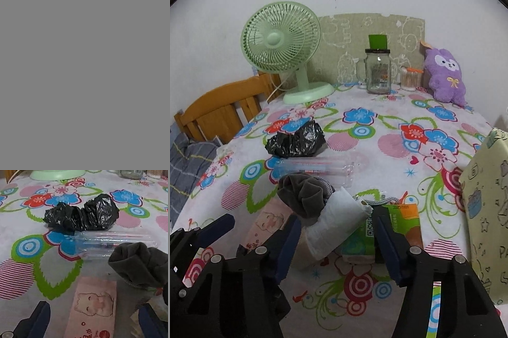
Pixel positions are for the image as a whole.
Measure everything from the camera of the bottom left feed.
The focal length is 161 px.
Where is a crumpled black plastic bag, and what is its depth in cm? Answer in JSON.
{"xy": [83, 215], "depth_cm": 21.7}
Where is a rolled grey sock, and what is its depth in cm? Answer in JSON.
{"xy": [141, 265], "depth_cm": 12.9}
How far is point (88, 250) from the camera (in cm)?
19.6
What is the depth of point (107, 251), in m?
0.197
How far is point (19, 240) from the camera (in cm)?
21.2
